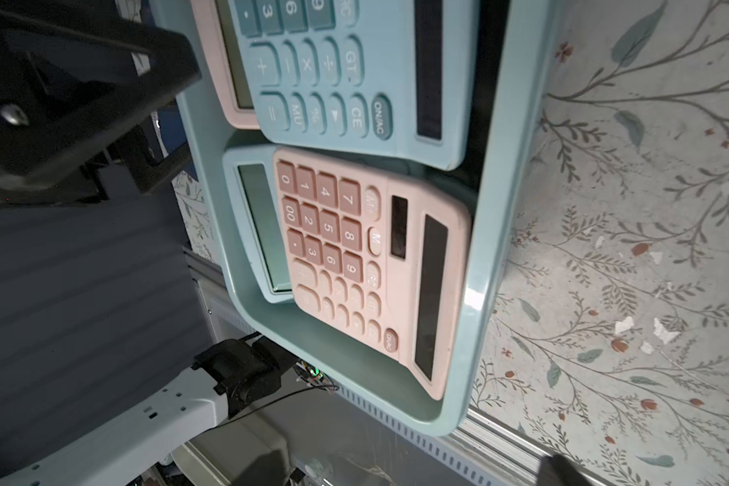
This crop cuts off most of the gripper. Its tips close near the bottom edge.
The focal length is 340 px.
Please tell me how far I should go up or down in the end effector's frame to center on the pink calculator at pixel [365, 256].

Up by 0.6 cm

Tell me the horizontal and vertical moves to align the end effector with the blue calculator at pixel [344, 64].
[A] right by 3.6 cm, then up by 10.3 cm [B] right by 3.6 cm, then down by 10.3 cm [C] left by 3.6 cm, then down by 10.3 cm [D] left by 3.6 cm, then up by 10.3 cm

[D] left by 3.6 cm, then up by 10.3 cm

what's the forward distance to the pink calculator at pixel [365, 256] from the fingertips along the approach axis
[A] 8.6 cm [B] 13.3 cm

[B] 13.3 cm

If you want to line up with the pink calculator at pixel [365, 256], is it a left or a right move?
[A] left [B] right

[A] left

